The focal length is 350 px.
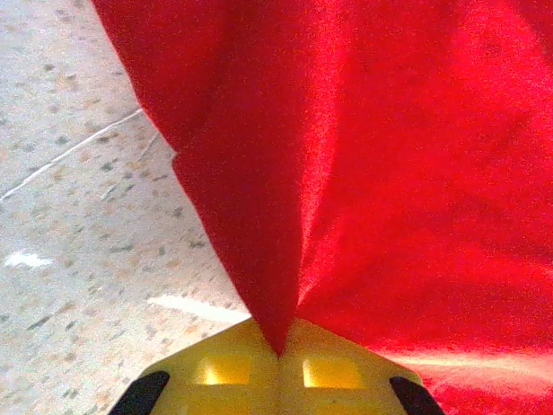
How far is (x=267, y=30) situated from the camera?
0.106m

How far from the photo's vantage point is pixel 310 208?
0.121 meters

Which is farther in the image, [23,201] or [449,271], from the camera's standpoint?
[449,271]

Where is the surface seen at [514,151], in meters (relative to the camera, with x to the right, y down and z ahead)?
(0.096, -0.023, 0.140)

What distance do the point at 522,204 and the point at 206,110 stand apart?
131 millimetres

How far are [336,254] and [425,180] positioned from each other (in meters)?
0.045

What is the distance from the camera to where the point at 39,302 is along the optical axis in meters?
0.109

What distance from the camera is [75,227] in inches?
4.23

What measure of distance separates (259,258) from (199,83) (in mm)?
59

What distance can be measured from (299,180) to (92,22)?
76 mm

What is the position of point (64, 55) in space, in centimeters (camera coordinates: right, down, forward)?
(-6.0, -4.3, 9.7)

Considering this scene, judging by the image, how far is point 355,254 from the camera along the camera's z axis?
0.432 ft

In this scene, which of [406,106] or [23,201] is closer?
[23,201]

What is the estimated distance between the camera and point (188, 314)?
0.407 feet

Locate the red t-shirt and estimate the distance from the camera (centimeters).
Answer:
[364,164], 12.8 centimeters

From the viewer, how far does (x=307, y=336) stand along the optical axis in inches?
3.09

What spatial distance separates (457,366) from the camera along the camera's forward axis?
5.76 inches

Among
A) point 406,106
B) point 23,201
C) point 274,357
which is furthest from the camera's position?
point 406,106
